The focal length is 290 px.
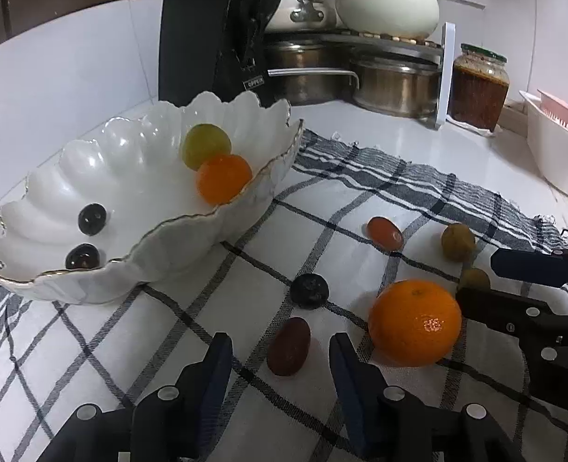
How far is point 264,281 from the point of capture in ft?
0.575

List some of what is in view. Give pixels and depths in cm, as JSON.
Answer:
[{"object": "red cherry tomato", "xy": [384, 234], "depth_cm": 18.7}, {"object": "black knife block", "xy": [214, 44], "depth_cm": 26.3}, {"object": "dark red date", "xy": [288, 346], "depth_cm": 12.9}, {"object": "green fruit", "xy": [206, 145], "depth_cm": 24.6}, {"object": "checked cloth", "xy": [98, 370], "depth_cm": 13.1}, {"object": "dark grape", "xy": [308, 291], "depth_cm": 15.4}]

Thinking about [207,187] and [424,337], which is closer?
[424,337]

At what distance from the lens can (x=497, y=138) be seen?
0.368 meters

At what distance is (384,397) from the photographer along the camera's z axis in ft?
0.221

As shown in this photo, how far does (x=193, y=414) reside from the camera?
63 mm

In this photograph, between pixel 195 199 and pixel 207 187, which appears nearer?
pixel 207 187

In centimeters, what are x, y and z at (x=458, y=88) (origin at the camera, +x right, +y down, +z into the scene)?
(28.6, -24.7, 36.6)

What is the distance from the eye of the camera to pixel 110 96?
32.6cm

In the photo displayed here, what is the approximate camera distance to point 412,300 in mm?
118

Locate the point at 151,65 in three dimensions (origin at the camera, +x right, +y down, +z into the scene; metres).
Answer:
(-0.207, -0.273, 0.368)

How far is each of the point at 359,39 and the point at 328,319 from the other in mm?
376

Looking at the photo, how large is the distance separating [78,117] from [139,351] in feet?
1.106

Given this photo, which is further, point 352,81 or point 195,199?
point 352,81

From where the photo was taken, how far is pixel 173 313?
6.36 inches

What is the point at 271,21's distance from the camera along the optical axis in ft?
1.184

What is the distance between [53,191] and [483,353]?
1.285ft

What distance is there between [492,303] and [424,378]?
0.169 ft
